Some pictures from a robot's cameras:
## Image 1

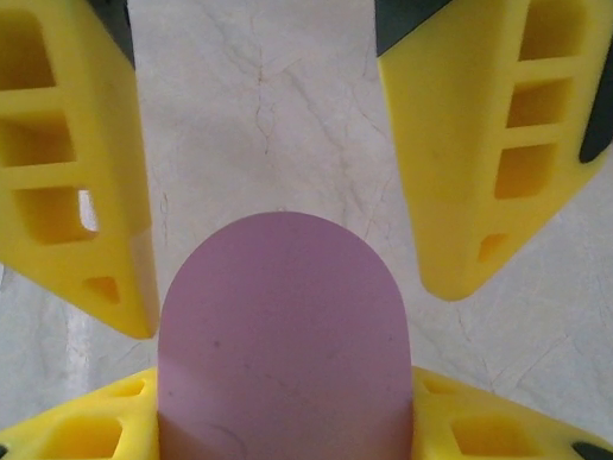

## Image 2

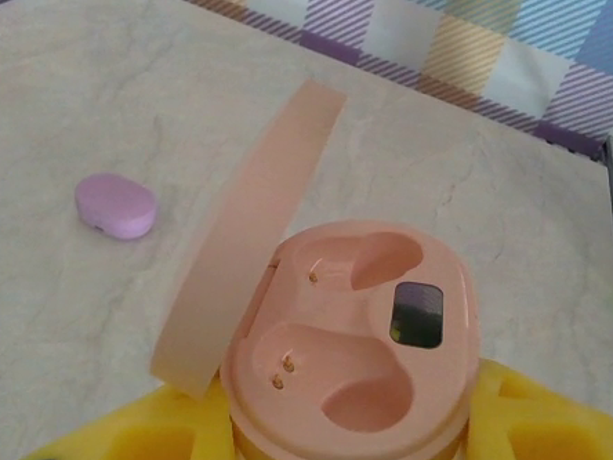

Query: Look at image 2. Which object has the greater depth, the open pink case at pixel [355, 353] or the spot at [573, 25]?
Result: the spot at [573, 25]
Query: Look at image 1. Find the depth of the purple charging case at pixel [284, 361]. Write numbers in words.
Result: seven centimetres
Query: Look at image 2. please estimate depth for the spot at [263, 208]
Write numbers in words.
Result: seven centimetres
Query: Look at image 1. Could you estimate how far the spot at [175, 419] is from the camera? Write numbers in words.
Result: seven centimetres
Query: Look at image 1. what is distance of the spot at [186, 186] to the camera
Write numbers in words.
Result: twenty-eight centimetres
